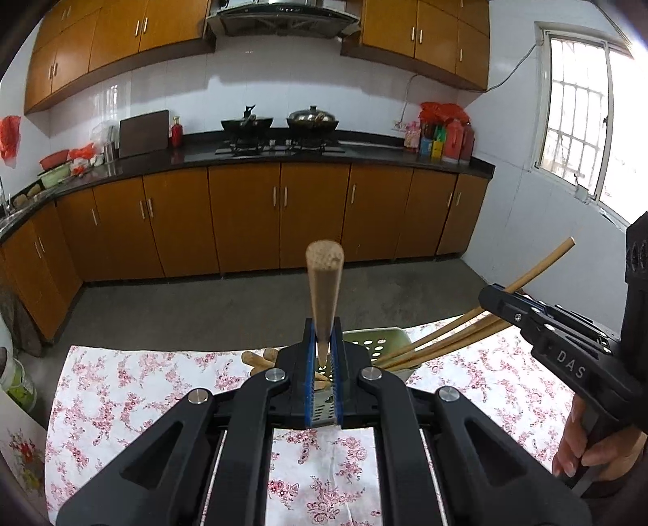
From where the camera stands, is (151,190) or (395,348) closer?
(395,348)

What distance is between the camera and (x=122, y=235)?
44.22 inches

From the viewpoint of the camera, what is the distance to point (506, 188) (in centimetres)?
141.7

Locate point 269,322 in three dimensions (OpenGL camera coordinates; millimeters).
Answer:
(-285, -311, -1266)

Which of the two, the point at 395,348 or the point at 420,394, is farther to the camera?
the point at 395,348

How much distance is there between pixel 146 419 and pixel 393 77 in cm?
224.9

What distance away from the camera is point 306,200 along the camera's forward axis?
134.6 cm

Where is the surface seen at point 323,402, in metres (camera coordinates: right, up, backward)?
(0.000, -0.152, -0.242)

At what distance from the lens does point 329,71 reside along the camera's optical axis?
1.402m

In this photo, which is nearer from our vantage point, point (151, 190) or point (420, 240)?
point (151, 190)

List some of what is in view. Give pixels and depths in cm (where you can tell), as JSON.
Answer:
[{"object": "perforated metal holder", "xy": [325, 409], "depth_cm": 26.0}, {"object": "wooden chopstick", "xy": [325, 291]}, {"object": "pale green perforated basket", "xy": [377, 343], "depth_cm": 28.6}, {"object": "kitchen counter", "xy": [283, 158], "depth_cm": 118.5}]

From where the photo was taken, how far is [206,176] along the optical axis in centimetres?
112.2

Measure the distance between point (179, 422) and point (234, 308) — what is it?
1.358 meters

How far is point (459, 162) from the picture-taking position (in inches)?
64.73

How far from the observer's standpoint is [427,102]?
1630 millimetres

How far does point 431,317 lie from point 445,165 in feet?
3.359

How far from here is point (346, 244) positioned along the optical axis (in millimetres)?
1585

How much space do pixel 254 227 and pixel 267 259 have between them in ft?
0.767
